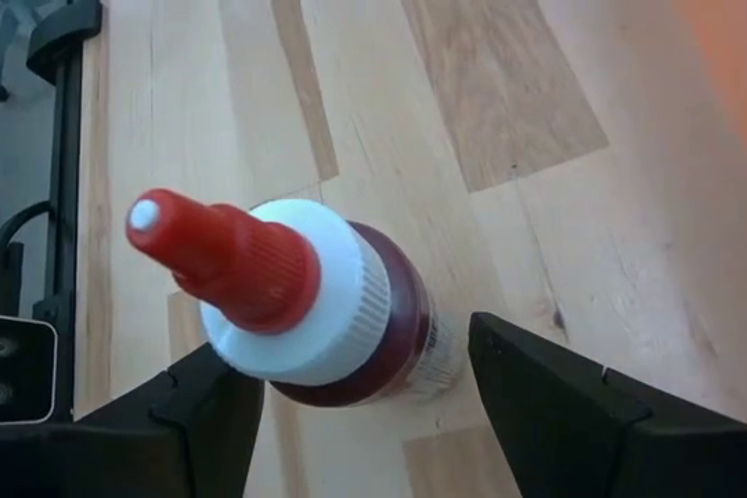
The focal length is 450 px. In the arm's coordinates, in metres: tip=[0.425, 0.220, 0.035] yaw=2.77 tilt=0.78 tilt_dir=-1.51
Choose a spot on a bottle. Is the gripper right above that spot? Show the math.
Bottle: at (323, 324)
Spot straight below the gripper: (370, 328)
Error right in the picture ≈ 0.007 m (as if seen from straight overhead; perspective puts the point's pixel left of the landing spot)
Error up in the picture ≈ -0.007 m
Picture right, in the arm's axes = (cos(yaw), sin(yaw)) = (cos(2.77), sin(2.77)) = (-0.932, 0.363)
Picture up, in the arm's axes = (-sin(yaw), cos(yaw)) = (-0.363, -0.932)
Move = error right × picture right + error up × picture up = 0.007 × (-0.932, 0.363) + (-0.007) × (-0.363, -0.932) = (-0.004, 0.009) m
Target = tip + move = (0.425, 0.220) + (-0.004, 0.009) = (0.421, 0.229) m
Length of the move = √((-0.004)² + 0.009²) = 0.010 m
Lined up (within 0.02 m)? 0.010 < 0.02, so yes
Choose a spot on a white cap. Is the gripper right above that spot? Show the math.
White cap: at (311, 354)
Spot straight below the gripper: (370, 328)
Error right in the picture ≈ 0.004 m
Error up in the picture ≈ -0.011 m
Picture right, in the arm's axes = (cos(yaw), sin(yaw)) = (cos(2.77), sin(2.77)) = (-0.932, 0.363)
Picture up, in the arm's axes = (-sin(yaw), cos(yaw)) = (-0.363, -0.932)
Move = error right × picture right + error up × picture up = 0.004 × (-0.932, 0.363) + (-0.011) × (-0.363, -0.932) = (0.000, 0.012) m
Target = tip + move = (0.425, 0.220) + (0.000, 0.012) = (0.425, 0.232) m
Length of the move = √(0.000² + 0.012²) = 0.012 m
Lined up (within 0.02 m)? 0.012 < 0.02, so yes
